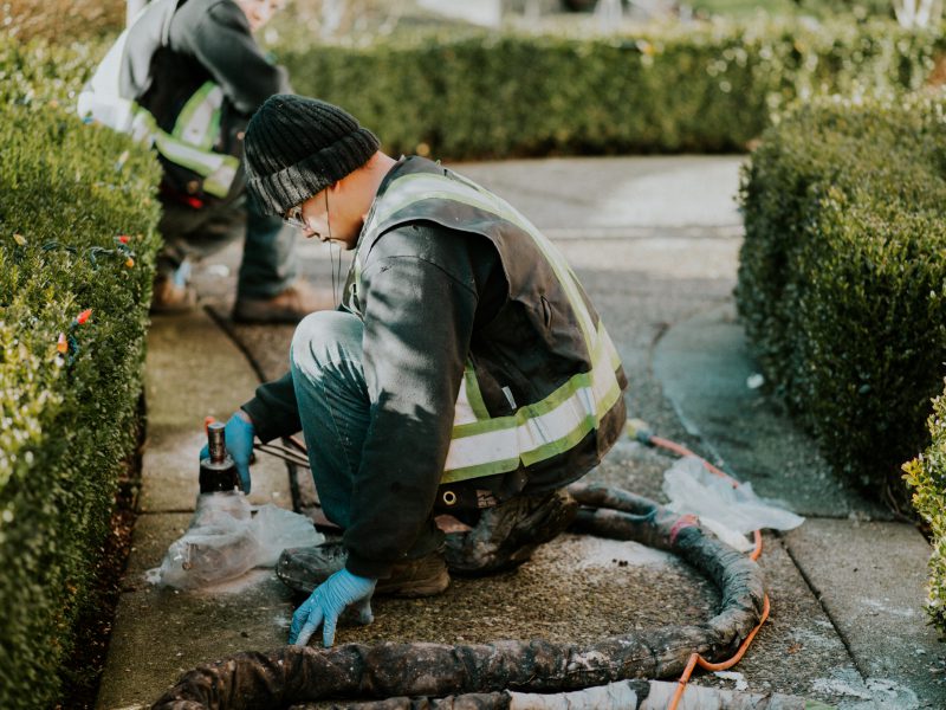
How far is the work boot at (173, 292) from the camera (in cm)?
589.1
